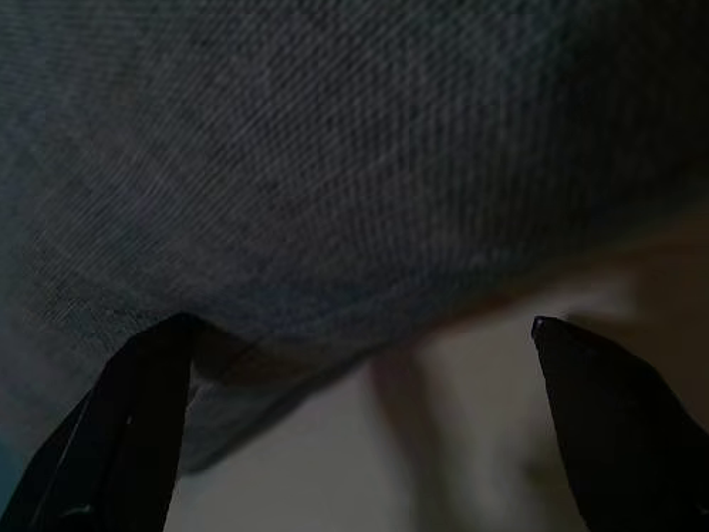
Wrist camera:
### what's the real distance the spot at (219, 393) to the spot at (240, 0)
Use a full sentence.
The spot at (219, 393) and the spot at (240, 0) sit about 7.4 centimeters from each other.

### Measure the spot at (111, 448) to the spot located at (320, 123), straight line. Use a full sentence.
Measured point to point, the spot at (111, 448) and the spot located at (320, 123) are 4.8 centimeters apart.

### Which one is more in the foreground, the spot located at (320, 123) or the spot at (276, 312)? Use a full sentence.
Looking at the spot located at (320, 123) and the spot at (276, 312), what sits nearer the lens is the spot located at (320, 123).

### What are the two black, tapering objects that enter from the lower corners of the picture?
They appear to be the fingers of a gripper.

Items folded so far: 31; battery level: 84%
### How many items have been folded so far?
31 items

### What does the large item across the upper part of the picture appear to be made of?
Woven or knitted fabric

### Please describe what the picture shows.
The picture shows a dim close-up of dark greyish-blue fabric, with two black gripper fingers near the lower corners and a blurred pale surface behind.

